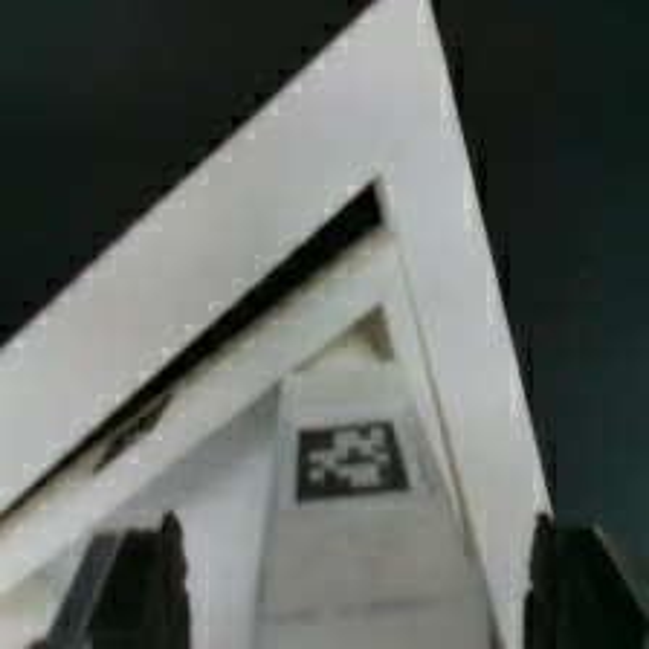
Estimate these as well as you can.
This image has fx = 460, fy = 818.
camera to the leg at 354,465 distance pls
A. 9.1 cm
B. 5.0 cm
A. 9.1 cm
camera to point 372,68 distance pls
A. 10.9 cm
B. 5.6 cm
A. 10.9 cm
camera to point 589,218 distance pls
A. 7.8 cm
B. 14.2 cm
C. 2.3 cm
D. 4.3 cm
B. 14.2 cm
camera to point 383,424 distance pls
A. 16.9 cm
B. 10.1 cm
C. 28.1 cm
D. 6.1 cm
B. 10.1 cm
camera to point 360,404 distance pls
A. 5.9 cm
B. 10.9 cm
B. 10.9 cm
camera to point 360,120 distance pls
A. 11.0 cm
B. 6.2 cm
A. 11.0 cm
